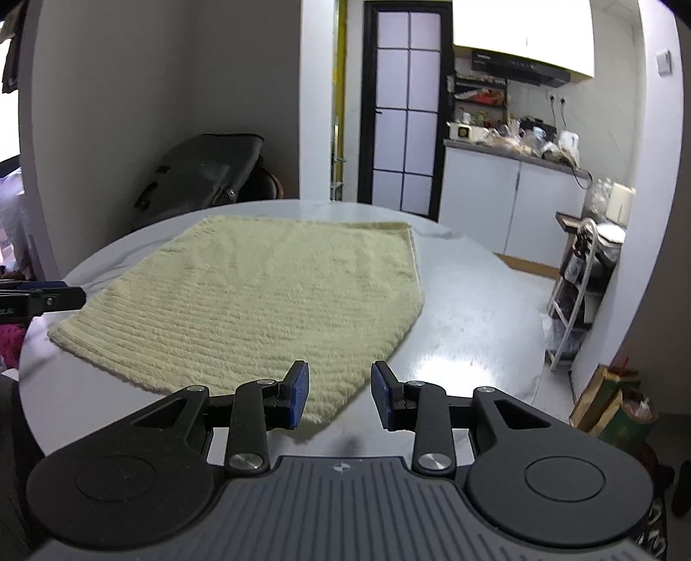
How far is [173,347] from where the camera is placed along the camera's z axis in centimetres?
21.6

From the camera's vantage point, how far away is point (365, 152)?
98.89 inches

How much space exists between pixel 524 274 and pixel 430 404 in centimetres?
223.8

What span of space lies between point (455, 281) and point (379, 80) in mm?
2540

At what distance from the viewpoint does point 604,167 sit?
172.6 cm

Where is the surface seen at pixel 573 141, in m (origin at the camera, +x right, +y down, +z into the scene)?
(1.550, -1.010, 1.554)

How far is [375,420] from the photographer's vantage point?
0.173 m

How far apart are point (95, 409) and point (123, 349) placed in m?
0.064

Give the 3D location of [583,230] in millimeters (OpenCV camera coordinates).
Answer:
(971, -249, 1008)

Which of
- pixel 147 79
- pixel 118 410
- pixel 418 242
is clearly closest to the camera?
pixel 118 410

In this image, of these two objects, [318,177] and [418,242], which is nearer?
[418,242]

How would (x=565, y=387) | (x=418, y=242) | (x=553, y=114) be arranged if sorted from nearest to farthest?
(x=418, y=242), (x=565, y=387), (x=553, y=114)

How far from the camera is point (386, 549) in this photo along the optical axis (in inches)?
1.39

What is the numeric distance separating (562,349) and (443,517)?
4.740ft

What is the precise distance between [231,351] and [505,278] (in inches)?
11.81

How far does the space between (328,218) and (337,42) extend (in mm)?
2413

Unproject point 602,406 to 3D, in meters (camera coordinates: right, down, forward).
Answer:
(0.919, 0.403, 0.798)

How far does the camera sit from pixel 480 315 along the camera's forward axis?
27.2 cm

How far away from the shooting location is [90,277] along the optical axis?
31.4 centimetres

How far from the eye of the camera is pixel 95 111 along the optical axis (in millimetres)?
612

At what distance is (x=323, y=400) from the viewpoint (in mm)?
184

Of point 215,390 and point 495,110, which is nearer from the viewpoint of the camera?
point 215,390

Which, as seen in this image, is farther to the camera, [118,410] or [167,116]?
[167,116]
